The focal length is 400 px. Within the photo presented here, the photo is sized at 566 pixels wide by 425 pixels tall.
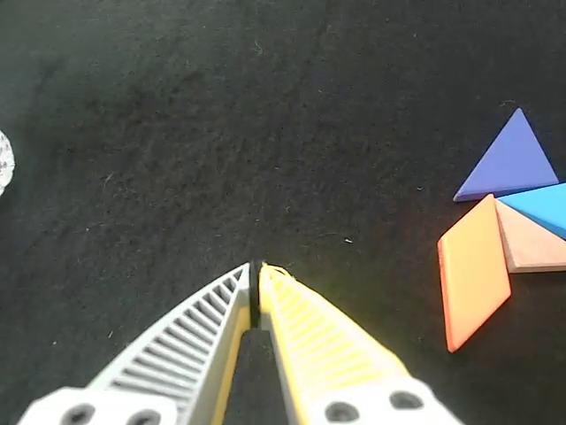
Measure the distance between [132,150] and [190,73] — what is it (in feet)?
0.21

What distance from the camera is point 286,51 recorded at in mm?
250

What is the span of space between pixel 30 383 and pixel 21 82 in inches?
7.30

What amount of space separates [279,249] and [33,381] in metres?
0.12

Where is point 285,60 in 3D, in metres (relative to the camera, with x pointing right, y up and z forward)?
(0.007, 0.090, 0.246)

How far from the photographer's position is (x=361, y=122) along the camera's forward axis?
21.8cm

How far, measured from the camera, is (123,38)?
0.27 m

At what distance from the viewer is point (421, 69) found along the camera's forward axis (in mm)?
233

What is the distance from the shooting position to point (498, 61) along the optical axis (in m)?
0.23

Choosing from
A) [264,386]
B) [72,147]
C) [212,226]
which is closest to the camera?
[264,386]

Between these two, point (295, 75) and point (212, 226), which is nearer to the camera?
point (212, 226)

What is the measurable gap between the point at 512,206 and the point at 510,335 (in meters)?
0.06

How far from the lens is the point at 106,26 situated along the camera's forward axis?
10.86 inches

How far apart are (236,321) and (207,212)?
0.10m

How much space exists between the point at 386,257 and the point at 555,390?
7.8 cm

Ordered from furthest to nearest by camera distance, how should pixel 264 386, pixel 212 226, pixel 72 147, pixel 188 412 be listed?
pixel 72 147
pixel 212 226
pixel 264 386
pixel 188 412

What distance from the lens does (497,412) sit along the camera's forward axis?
14.8cm

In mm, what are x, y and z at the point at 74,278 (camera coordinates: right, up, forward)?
(-92, -33, 188)

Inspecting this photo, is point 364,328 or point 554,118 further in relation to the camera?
point 554,118

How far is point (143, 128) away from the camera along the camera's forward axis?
22.9 centimetres

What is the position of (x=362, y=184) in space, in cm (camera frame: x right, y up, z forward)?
(4.4, 1.2, 19.9)

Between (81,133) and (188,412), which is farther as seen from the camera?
(81,133)

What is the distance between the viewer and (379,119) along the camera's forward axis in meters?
0.22
